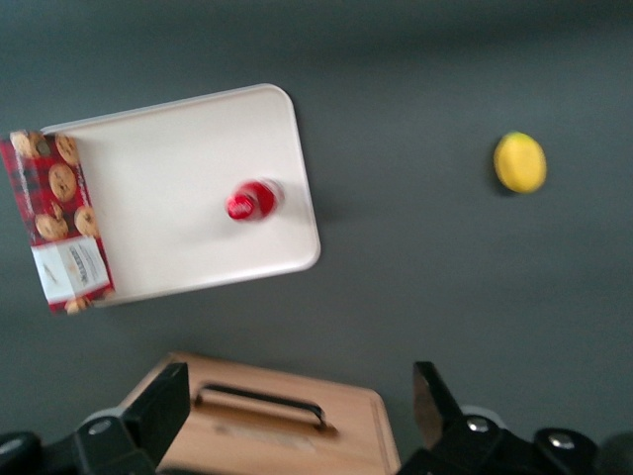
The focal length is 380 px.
How far into the scene is the long red cookie box, counting from the camera, in centimeters? Digits only.
Answer:
48.1
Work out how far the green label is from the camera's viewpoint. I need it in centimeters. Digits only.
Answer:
Not visible
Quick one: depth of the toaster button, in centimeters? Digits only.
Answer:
Can't see any toaster button
What's the distance from my viewpoint to the small red coke bottle, in centimeters? Digits only.
Answer:
43.6
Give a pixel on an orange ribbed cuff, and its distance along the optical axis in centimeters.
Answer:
Can't see any orange ribbed cuff
Along the viewing direction, how far away is the cream-white tray at (167,157), in centimeters? Digits only.
Answer:
54.9
